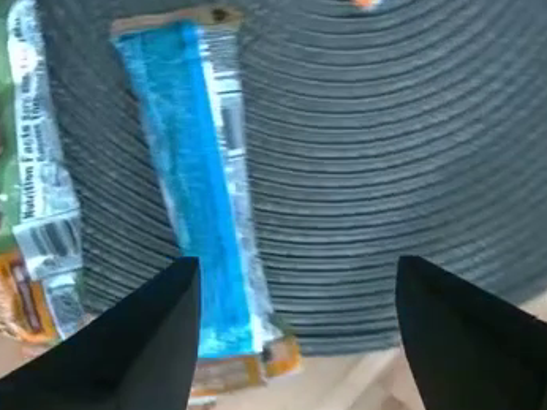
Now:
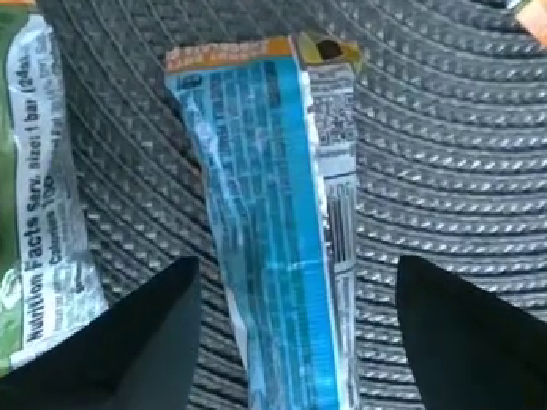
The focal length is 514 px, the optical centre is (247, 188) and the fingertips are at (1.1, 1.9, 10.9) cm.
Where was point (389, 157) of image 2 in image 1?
[269, 89]
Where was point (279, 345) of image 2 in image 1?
[193, 206]
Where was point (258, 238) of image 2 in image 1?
[174, 134]
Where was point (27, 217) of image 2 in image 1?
[22, 124]
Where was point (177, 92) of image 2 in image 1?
[119, 44]
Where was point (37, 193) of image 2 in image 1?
[28, 109]
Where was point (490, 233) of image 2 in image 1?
[348, 141]
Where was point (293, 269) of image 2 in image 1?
[199, 153]
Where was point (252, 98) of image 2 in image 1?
[168, 45]
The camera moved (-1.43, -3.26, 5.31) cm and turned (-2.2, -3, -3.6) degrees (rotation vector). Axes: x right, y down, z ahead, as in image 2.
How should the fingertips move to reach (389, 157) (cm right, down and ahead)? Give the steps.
Same point in image 1: (269, 89)
Lens distortion: small
Without the rotation = (269, 89) rotated by (2.2, 3, 3.6) degrees = (303, 70)
Shift in y = 70 − 157 = -87 px
Pixels from centre = 70 − 188 = -118 px
Depth = (focal length × move down − pixels from centre × move ahead) / shift = (514 × (-3.26) − (-118) × 5.31) / (-87) = (-1675.64 − (-626.58)) / (-87) = -1049.06 / (-87) = 12.1 cm
Right of the camera = (x − centre x) × depth / focal length = (389 − 247) × 12.1 / 514 = 3.3 cm
Down from the camera = (y − centre y) × depth / focal length = (157 − 188) × 12.1 / 514 = -0.7 cm
From the fingertips = (right, down, depth) − fingertips = (3.3, -0.7, 12.1) − (1.1, 1.9, 10.9) = (2.2, -2.6, 1.2) cm
Between the fingers? no
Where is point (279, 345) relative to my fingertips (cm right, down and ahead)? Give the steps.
Same point in image 1: (193, 206)
Lens distortion: small
Without the rotation = (193, 206) rotated by (2.2, 3, 3.6) degrees = (220, 184)
Shift in y = 184 − 345 = -161 px
Pixels from centre = 184 − 188 = -4 px
Depth = (focal length × move down − pixels from centre × move ahead) / shift = (514 × (-3.26) − (-4) × 5.31) / (-161) = (-1675.64 − (-21.24)) / (-161) = -1654.4 / (-161) = 10.3 cm
Right of the camera = (x − centre x) × depth / focal length = (279 − 247) × 10.3 / 514 = 0.6 cm
Down from the camera = (y − centre y) × depth / focal length = (345 − 188) × 10.3 / 514 = 3.1 cm
From the fingertips = (right, down, depth) − fingertips = (0.6, 3.1, 10.3) − (1.1, 1.9, 10.9) = (-0.5, 1.2, -0.6) cm
Between the fingers? maybe
